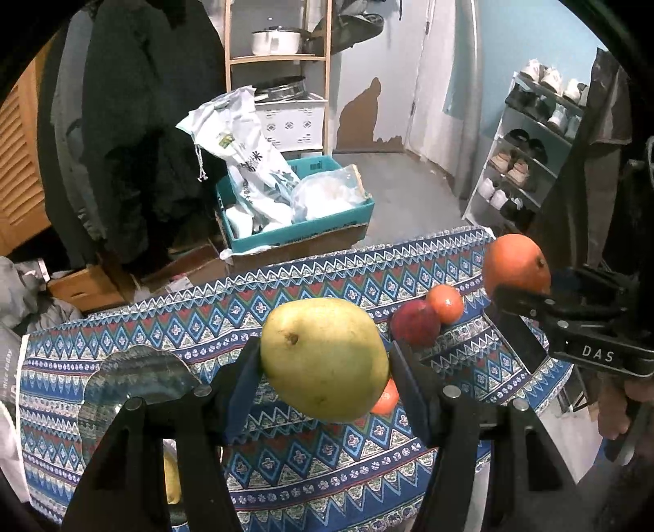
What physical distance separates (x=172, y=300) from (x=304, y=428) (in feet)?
0.888

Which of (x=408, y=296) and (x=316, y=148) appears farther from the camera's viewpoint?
(x=316, y=148)

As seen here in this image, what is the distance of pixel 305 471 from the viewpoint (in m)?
0.216

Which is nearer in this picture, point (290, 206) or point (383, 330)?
point (383, 330)

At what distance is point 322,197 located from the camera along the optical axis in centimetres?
58.0

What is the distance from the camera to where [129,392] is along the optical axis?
25.0 centimetres

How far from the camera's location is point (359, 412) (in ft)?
0.324

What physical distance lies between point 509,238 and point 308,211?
1.531ft

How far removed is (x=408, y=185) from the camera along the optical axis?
55.28 inches

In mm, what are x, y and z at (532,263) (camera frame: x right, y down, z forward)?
(148, -9, 134)

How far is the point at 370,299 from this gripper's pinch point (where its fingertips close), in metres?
0.276

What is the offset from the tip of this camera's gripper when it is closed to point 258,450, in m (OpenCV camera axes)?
(-0.075, 0.160, 0.094)

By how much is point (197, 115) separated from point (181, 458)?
0.522 meters

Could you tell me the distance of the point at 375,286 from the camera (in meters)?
0.409

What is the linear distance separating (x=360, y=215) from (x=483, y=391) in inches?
18.10

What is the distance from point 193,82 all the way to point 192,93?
0.111ft

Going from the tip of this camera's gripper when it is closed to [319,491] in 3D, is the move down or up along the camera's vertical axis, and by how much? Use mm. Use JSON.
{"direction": "down", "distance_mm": 198}

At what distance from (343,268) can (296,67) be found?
867 mm

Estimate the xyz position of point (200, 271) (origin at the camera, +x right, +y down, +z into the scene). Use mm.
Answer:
(-366, -14, 673)

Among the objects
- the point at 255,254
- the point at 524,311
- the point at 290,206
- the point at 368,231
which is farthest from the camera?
the point at 368,231

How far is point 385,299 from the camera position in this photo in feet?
1.313

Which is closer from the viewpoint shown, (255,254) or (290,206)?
(255,254)

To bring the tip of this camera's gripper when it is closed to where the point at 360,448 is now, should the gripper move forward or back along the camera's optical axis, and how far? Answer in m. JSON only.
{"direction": "forward", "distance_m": 0.117}

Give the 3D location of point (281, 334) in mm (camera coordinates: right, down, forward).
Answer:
(-18, 24, 100)

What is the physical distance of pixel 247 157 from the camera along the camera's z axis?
1.630ft

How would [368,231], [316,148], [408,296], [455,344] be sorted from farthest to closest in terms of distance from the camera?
[368,231] → [316,148] → [408,296] → [455,344]

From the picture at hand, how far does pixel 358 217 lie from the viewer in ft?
1.927
